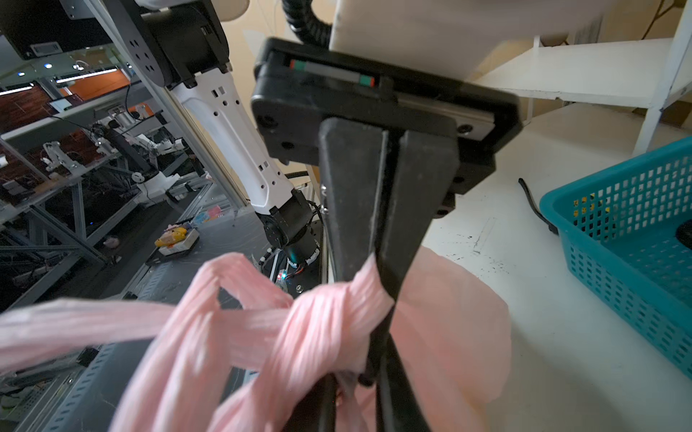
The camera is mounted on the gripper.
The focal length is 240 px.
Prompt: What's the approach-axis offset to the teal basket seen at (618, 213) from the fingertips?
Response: around 21.3 centimeters

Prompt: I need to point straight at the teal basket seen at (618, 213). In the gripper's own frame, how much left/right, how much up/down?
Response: right: 34.4 centimeters and down: 5.7 centimeters

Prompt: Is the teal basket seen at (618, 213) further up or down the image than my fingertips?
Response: up

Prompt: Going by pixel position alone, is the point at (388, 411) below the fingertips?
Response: yes

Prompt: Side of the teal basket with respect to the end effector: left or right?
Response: right

